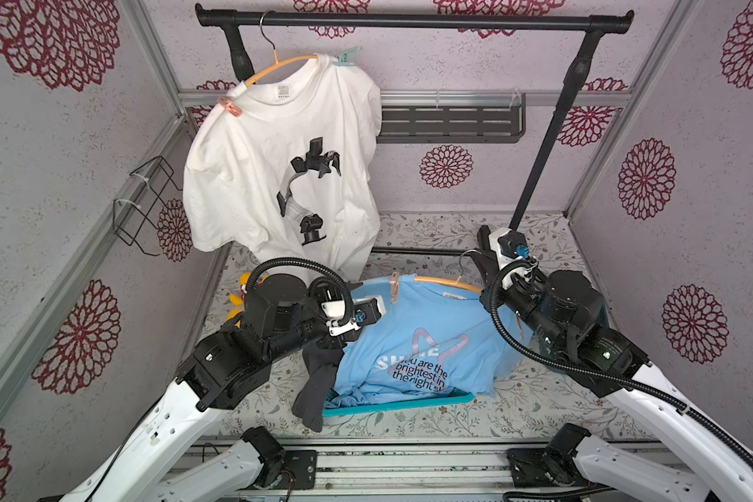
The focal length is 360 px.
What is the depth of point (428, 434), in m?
0.806
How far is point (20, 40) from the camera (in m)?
0.552
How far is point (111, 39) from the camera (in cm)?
73.7
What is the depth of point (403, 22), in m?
0.547
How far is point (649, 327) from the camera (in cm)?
91.8
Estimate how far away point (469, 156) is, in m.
1.123
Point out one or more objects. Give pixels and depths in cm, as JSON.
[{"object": "white t-shirt", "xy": [236, 168], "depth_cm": 65.6}, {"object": "pink clothespin", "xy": [234, 109], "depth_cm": 58.1}, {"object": "mint green clothespin", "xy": [342, 61], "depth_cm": 68.4}, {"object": "wooden hanger with metal hook", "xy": [278, 63], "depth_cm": 61.2}]
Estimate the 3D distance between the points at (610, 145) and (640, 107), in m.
0.123
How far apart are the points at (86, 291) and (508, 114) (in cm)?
103.2
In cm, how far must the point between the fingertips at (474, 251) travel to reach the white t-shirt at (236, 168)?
45.6
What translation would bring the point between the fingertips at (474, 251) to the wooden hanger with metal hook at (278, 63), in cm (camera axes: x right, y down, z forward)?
-34.3, -31.8, -3.9
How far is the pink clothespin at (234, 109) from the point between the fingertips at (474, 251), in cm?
46.8
